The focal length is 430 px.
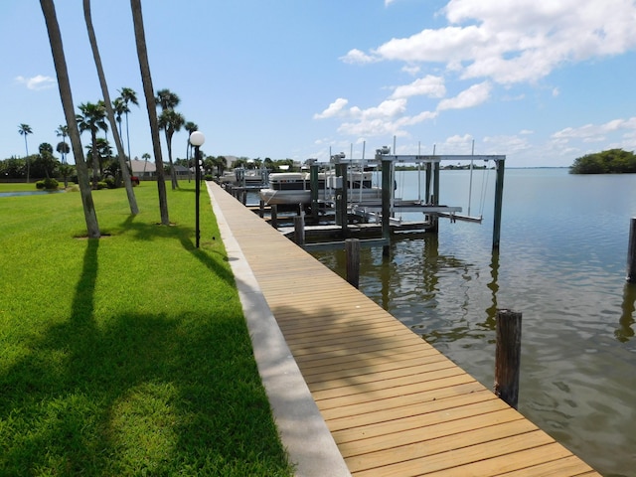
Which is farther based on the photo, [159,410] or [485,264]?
[485,264]

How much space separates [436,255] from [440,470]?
50.9 ft

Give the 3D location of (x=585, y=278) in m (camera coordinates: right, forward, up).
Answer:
(8.67, 13.90, -1.30)

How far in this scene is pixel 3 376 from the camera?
4285mm

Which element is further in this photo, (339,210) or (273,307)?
(339,210)

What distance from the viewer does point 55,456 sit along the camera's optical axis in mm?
3162

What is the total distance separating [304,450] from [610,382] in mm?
6233

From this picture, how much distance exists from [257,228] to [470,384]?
12.7 m

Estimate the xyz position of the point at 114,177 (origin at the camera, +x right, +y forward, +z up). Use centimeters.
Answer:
(-2730, 5766, 821)

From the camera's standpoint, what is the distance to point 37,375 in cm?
436

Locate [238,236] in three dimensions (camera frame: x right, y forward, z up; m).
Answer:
(-2.67, 14.34, 0.08)

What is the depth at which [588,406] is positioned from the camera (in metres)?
6.21

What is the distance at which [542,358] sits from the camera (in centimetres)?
788

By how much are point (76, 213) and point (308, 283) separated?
15.1 meters

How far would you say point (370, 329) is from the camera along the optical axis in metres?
5.93

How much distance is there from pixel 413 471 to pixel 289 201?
80.0 feet

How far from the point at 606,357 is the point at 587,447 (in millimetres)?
3454

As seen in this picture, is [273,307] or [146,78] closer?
[273,307]

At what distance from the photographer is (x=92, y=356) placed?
4781mm

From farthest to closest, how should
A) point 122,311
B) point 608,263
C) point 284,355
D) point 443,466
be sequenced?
point 608,263 → point 122,311 → point 284,355 → point 443,466

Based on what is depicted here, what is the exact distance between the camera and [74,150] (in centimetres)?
1157

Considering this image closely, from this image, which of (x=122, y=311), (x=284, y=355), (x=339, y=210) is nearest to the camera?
(x=284, y=355)

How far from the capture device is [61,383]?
13.7 ft
